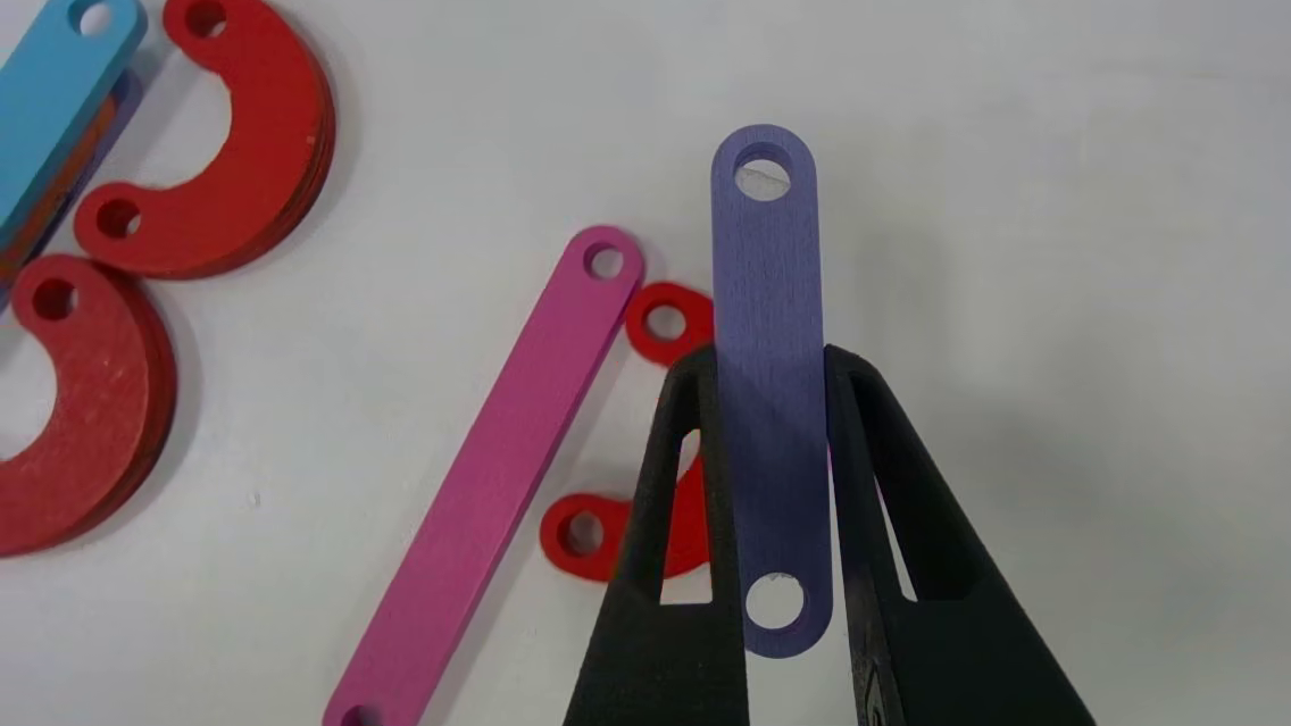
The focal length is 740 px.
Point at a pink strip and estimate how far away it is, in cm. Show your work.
Pixel: (490, 486)
Edges: (446, 476), (523, 516)
Size in pixels = √((523 − 446)² + (516 − 476)²) = 87 px
Physical size ≈ 2.0 cm
Distance from the camera = focal length × physical size ÷ size in pixels = 740 × 2.0 ÷ 87 = 17.0 cm
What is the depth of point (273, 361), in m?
0.17
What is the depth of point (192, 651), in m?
0.16
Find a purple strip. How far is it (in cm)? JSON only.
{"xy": [766, 340], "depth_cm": 12.0}
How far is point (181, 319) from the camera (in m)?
0.17
